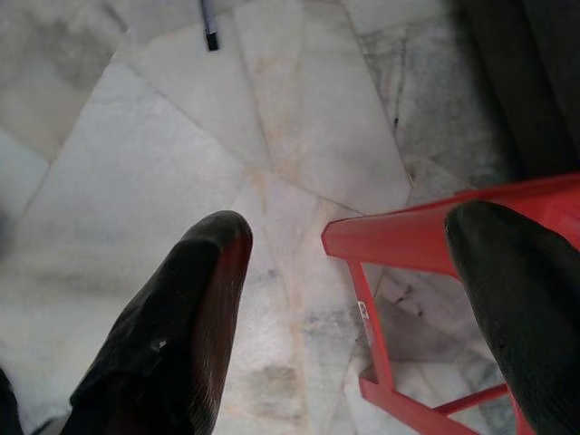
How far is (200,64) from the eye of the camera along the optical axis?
699 millimetres

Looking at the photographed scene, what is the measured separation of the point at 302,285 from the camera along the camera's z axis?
676 mm

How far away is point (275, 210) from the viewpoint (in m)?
0.686

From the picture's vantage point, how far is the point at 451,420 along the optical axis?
427mm

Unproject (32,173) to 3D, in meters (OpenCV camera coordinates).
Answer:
(-0.452, -0.071, 0.638)

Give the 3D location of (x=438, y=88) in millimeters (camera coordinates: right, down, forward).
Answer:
(311, -265, 771)

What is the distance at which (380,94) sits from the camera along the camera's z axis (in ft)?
2.444

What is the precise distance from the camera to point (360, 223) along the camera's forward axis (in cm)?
56.8

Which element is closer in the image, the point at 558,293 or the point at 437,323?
the point at 558,293

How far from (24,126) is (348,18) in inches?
25.57

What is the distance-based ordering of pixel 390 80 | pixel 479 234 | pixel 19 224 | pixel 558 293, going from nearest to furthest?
pixel 558 293
pixel 479 234
pixel 19 224
pixel 390 80

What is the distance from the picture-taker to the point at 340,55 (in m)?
0.740

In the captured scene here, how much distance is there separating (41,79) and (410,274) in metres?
0.776

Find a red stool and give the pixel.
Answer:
[408, 246]

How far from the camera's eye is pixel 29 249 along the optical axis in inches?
24.52

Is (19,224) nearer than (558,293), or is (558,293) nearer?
(558,293)

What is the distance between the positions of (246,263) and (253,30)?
2.390ft

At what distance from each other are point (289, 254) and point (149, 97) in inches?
15.36
